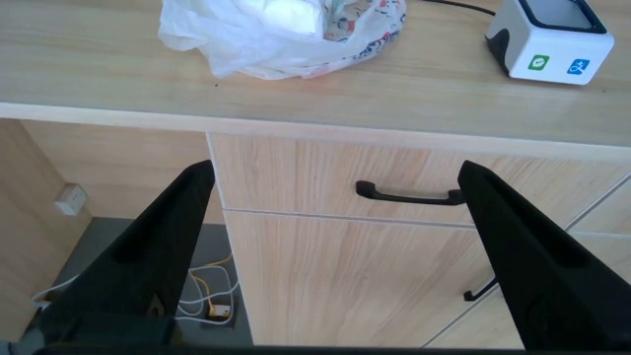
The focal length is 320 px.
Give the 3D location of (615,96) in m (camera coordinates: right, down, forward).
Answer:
(0.348, -0.101, 0.373)

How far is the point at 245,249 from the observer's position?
46.8cm

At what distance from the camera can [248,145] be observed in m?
0.307

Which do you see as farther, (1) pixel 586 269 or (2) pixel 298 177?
(2) pixel 298 177

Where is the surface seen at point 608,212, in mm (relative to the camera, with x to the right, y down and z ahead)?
(354, 35, 388)

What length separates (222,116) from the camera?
0.290 metres

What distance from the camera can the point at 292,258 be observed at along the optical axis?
0.487 m

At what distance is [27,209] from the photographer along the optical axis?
3.115 ft

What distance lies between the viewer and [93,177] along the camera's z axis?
107.0 centimetres

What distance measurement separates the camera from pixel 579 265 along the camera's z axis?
0.078 meters

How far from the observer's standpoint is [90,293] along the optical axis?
0.068 m

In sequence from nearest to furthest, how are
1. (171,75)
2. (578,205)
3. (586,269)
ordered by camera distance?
1. (586,269)
2. (171,75)
3. (578,205)

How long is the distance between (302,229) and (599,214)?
14.36 inches

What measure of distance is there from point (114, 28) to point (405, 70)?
13.97 inches

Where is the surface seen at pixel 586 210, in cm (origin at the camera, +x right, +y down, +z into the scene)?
(32.4, 3.2, 38.5)

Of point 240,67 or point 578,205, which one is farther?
point 578,205

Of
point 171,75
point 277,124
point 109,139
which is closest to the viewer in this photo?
point 277,124

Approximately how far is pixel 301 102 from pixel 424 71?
161 millimetres

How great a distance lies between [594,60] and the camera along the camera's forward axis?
35.9 centimetres

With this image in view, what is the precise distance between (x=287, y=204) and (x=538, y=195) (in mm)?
285

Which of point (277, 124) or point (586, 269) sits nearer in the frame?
point (586, 269)

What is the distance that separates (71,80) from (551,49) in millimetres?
501

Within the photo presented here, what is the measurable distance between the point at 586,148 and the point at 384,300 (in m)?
0.409
